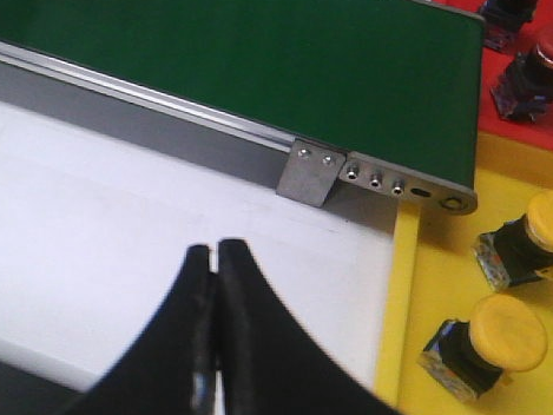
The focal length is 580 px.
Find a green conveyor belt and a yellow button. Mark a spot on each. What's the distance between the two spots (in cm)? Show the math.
Green conveyor belt: pixel (346, 66), depth ≈ 39.0 cm
Yellow button: pixel (507, 334), depth ≈ 29.0 cm
Gap across the image ≈ 15.4 cm
Depth gap = 39.0 − 29.0 = 10.0 cm
Total distance = √(gap across the image² + depth gap²) = √(15.4² + 10.0²) = 18.4 cm
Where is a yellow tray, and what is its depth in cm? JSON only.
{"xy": [436, 283], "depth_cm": 38.1}
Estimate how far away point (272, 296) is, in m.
0.090
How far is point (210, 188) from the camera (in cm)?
40.8
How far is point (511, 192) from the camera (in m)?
0.425
